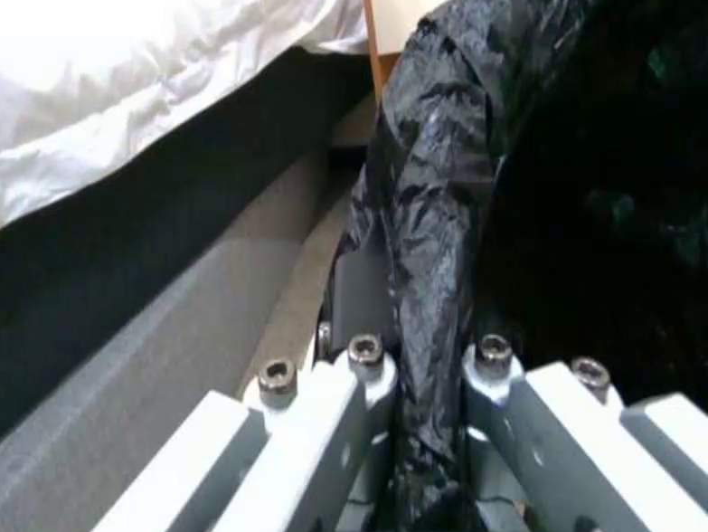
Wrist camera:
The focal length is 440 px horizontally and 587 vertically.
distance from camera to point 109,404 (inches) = 16.8
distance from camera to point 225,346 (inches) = 24.2
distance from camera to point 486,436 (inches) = 3.9
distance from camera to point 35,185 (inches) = 13.2
